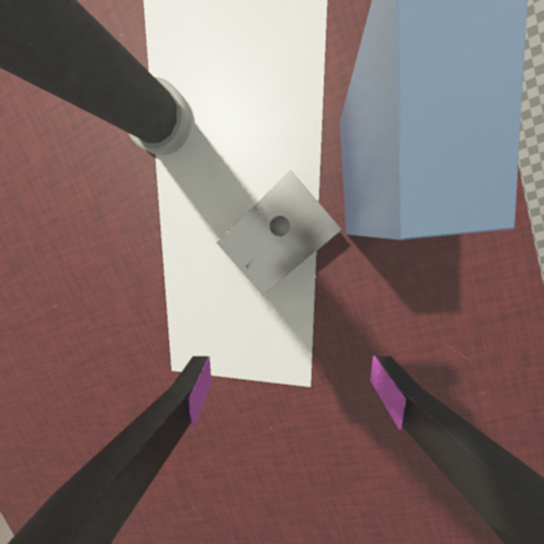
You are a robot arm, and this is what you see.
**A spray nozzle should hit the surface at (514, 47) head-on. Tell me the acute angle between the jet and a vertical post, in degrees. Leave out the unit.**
0

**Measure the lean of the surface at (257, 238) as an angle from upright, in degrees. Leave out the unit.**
90

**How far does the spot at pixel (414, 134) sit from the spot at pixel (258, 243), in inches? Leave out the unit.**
8

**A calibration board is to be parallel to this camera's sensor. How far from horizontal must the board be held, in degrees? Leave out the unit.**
14

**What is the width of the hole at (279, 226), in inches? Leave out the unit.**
1

